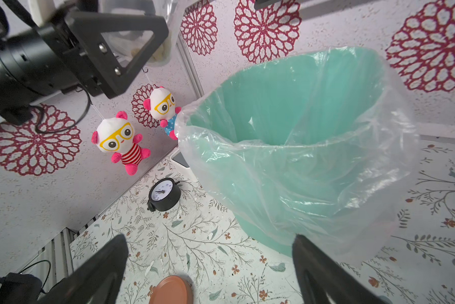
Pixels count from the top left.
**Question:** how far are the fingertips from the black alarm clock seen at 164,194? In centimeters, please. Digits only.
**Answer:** 42.5

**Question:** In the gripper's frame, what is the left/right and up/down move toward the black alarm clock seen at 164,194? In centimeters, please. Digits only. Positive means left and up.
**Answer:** [13.7, -24.2]

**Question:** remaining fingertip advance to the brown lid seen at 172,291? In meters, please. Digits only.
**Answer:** 0.109

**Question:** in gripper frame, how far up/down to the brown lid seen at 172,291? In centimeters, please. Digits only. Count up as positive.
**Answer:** -27.7

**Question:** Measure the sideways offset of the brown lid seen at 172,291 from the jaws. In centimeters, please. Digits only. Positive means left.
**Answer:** 7.2

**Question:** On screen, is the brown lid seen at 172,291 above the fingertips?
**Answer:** no

